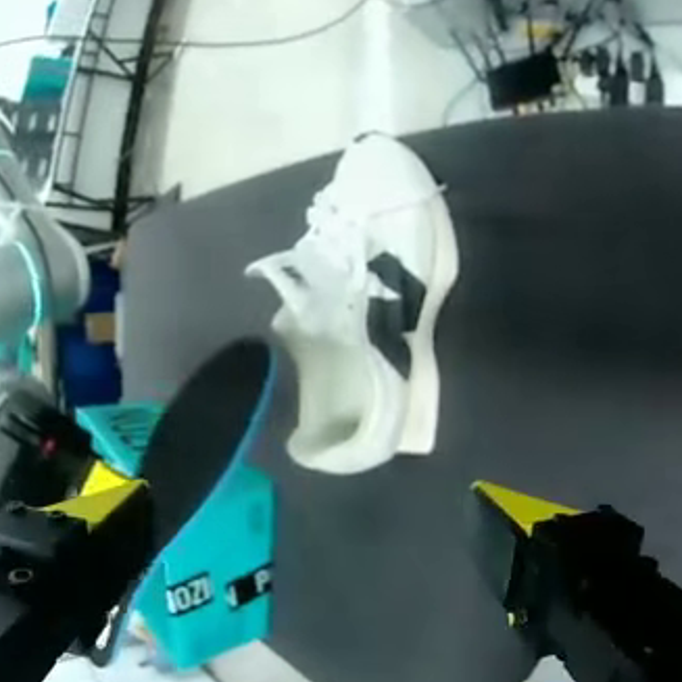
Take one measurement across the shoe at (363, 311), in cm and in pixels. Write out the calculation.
Physical size: about 23.3 cm
Edges: (333, 178), (396, 451)
Size in pixels = sqrt((396 - 333)^2 + (451 - 178)^2) = 280 px
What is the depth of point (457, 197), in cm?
35.3
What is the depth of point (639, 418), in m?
0.241
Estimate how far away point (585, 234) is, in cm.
27.3
